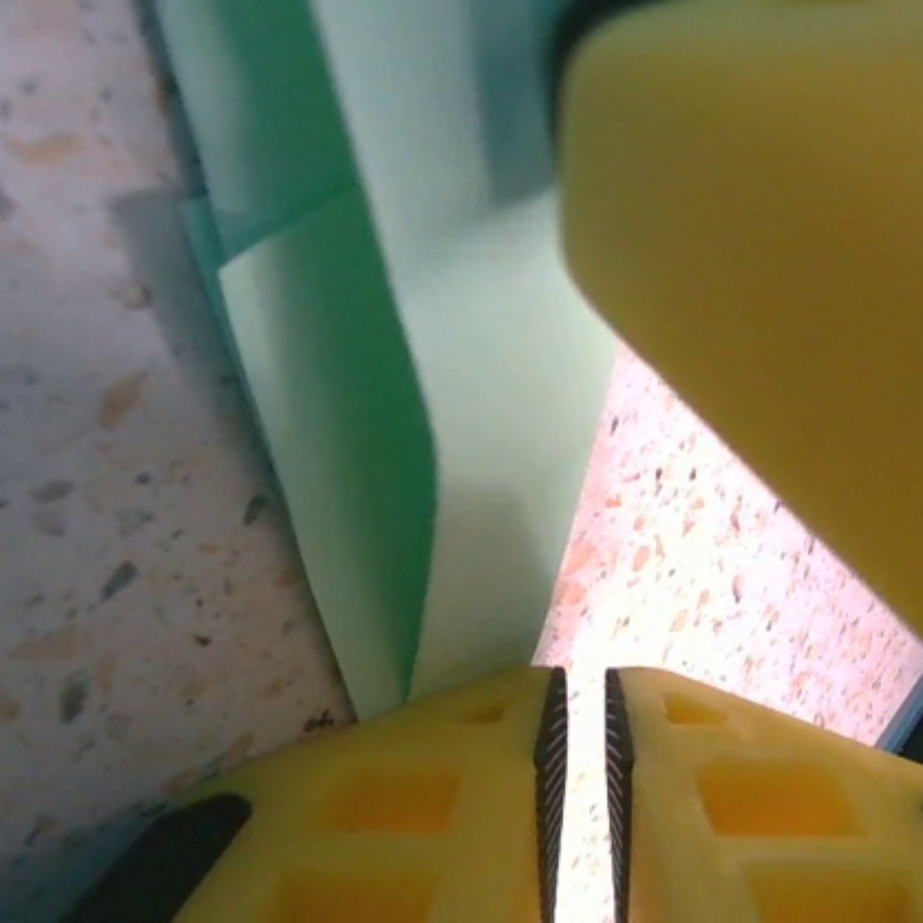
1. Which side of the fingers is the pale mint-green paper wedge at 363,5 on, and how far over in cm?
left by 1.4
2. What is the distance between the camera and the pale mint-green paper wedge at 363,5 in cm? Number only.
5.2
